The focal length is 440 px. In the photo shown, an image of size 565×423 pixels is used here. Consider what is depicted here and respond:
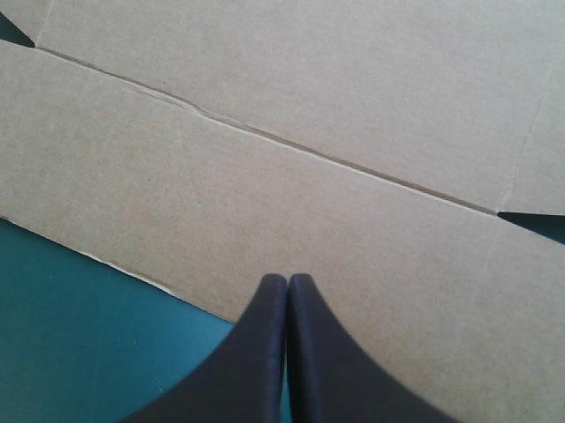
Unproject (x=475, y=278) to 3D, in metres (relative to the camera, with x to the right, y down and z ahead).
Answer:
(0.097, 0.044, 0.220)

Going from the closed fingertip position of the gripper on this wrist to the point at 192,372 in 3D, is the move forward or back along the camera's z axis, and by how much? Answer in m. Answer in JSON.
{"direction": "back", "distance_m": 0.049}

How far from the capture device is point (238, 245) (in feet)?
0.768

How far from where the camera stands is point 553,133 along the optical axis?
0.788ft

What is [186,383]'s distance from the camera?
6.9cm

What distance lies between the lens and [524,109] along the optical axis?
0.246 m

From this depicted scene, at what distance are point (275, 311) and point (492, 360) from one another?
0.159m

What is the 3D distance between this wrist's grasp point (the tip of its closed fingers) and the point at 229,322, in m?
0.108

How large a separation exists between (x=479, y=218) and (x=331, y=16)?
0.156 m

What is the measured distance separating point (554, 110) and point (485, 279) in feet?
0.345

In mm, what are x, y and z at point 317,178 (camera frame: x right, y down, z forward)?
(20, -7, 244)

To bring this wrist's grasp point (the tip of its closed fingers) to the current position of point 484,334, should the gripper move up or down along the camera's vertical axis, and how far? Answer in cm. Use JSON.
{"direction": "down", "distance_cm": 3.7}

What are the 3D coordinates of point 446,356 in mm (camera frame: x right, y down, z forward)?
(78, 78, 208)

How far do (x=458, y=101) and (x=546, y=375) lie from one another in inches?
5.79

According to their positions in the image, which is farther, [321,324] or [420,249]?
[420,249]

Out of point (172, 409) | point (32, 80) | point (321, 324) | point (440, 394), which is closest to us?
point (172, 409)

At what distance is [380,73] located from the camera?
263mm

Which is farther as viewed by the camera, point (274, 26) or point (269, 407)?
point (274, 26)

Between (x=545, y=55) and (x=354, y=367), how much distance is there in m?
0.254

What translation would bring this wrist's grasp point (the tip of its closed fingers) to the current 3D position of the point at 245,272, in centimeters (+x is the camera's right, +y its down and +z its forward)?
(-2.0, 1.1, 10.6)

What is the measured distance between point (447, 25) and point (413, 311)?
17.7 cm

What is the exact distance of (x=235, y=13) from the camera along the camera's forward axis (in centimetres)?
28.9

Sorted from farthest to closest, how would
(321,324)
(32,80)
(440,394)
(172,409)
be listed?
(32,80)
(440,394)
(321,324)
(172,409)

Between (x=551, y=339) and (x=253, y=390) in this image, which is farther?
(x=551, y=339)

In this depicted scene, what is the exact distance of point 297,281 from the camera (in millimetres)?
112

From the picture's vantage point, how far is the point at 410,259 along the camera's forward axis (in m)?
0.221

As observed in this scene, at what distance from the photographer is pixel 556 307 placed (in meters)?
0.213
